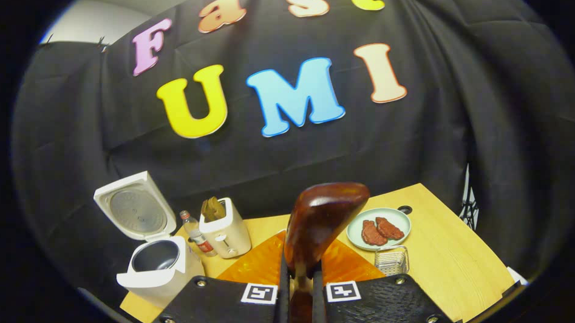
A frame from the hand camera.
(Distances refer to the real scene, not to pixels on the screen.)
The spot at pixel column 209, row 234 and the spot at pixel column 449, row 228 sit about seventy-two centimetres from each other.
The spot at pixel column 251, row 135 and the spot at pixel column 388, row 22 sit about eighty-nine centimetres from each other.
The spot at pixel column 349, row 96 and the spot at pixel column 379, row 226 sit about fifty-seven centimetres from each other.
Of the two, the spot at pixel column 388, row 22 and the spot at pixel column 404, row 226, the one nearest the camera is the spot at pixel column 404, row 226.
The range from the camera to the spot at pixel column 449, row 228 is thirty-nine centimetres.
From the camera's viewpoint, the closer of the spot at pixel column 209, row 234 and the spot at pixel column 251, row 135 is the spot at pixel column 209, row 234.
